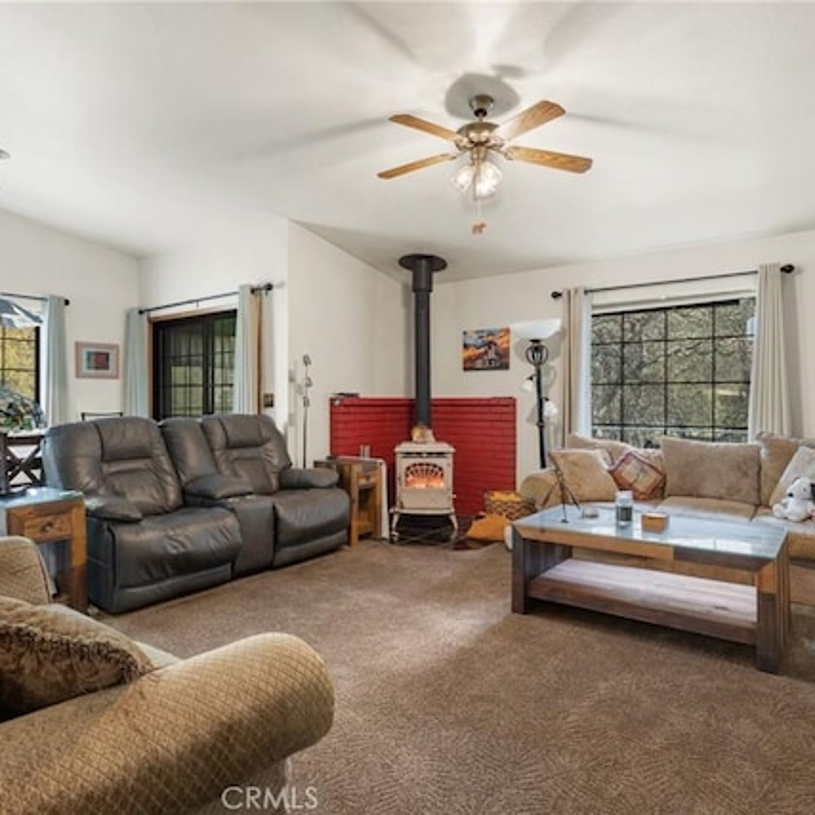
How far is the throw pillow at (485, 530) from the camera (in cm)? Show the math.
Edges: (468, 529), (508, 528)
Physical size: about 31.7 cm
Apparent size = sqrt((508 - 468)^2 + (529 - 528)^2) = 40 px
Focal length: about 590 px
Distance from the camera = focal length * physical size / apparent size = 590 * 31.7 / 40 = 467.6 cm
